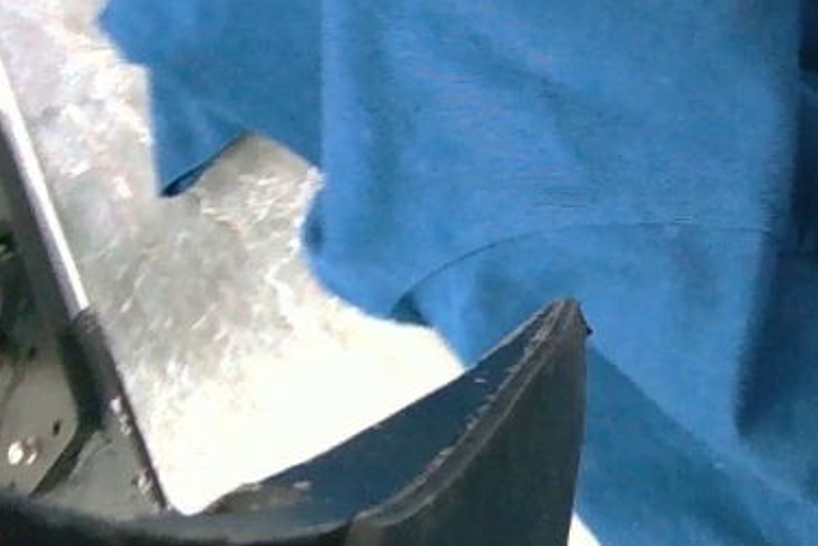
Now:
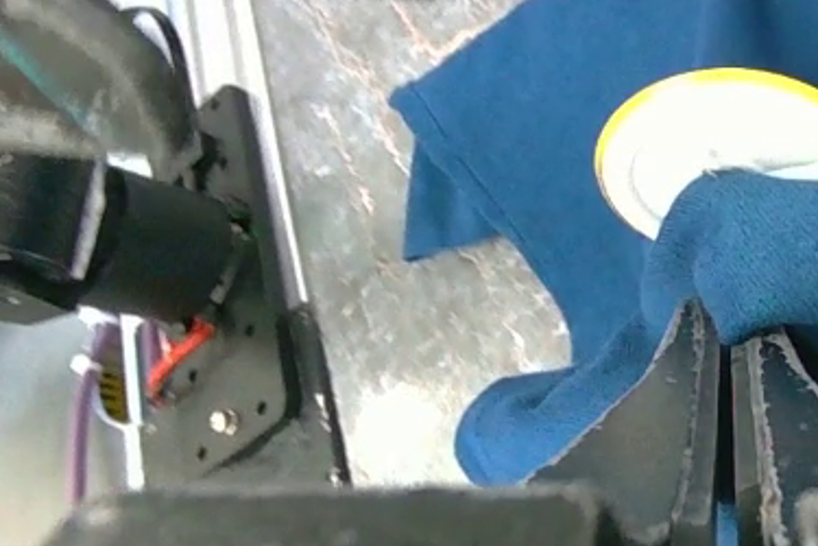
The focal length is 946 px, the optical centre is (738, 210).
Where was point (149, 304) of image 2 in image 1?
out of view
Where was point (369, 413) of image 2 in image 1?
[163, 407]
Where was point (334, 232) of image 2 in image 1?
[100, 229]
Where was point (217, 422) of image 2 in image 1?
[13, 454]
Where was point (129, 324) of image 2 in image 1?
out of view
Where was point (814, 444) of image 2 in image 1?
on the gripper
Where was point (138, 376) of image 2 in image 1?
out of view
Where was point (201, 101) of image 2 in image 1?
out of view
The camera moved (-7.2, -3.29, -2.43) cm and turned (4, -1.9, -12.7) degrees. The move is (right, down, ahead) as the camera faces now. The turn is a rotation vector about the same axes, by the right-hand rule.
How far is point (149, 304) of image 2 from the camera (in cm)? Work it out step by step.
Match in image 1: out of view, so can't triangulate
Depth ≈ 41.3 cm
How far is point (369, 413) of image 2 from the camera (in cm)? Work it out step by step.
Match in image 1: (163, 407)
Lens distortion: small
Corrected for the turn = (163, 407) rotated by (-4, 1.9, 12.7) degrees = (162, 344)
Disparity in x = 162 - 369 = -207 px
Pixels from centre = 162 - 738 = -576 px
Depth = (focal length × move right - pixels from centre × move ahead) / disparity = (946 × (-7.2) - (-576) × (-2.43)) / (-207) = (-6811.2 - 1399.68) / (-207) = -8210.88 / (-207) = 39.7 cm
